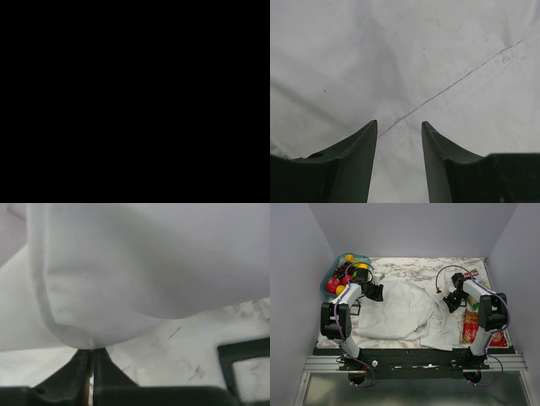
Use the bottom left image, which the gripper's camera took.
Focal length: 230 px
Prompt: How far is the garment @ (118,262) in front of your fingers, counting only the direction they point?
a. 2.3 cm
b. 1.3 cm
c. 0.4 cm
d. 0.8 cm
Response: a

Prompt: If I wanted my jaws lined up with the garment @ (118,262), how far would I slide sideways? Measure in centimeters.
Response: right: 1.5 cm

